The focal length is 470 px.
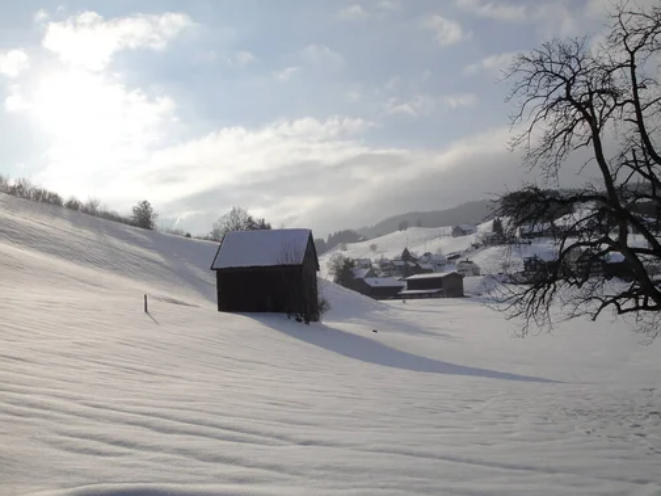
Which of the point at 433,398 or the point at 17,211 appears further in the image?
the point at 17,211

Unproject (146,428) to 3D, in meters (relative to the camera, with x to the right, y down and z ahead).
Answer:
(-1.78, 1.75, 4.58)

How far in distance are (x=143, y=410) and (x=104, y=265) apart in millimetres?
45227

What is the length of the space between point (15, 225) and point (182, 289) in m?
17.2

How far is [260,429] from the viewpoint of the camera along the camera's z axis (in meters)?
5.03

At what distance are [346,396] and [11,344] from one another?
6.25 m

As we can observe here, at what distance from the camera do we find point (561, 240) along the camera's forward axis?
8891 millimetres

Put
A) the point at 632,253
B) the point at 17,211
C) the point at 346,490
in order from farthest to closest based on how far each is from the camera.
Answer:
the point at 17,211 → the point at 632,253 → the point at 346,490

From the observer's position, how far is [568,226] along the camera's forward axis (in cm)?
896

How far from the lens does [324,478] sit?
3699 mm

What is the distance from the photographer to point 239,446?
14.1 ft

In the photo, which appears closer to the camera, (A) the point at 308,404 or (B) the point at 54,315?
(A) the point at 308,404

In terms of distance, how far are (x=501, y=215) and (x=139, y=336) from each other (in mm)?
10324

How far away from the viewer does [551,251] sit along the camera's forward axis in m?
9.24

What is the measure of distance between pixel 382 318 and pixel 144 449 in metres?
45.8

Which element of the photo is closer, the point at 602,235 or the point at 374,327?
the point at 602,235

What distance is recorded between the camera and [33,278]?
28965 mm

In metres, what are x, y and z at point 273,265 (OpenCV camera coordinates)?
(-3.65, 1.15, 30.18)

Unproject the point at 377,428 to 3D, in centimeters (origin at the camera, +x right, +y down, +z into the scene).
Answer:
(58, 223, 577)

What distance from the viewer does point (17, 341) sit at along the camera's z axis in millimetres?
9327

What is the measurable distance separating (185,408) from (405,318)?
149 ft

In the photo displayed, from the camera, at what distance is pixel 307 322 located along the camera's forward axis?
28.1 metres

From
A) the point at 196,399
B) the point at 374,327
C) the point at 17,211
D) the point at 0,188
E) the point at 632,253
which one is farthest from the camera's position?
the point at 0,188
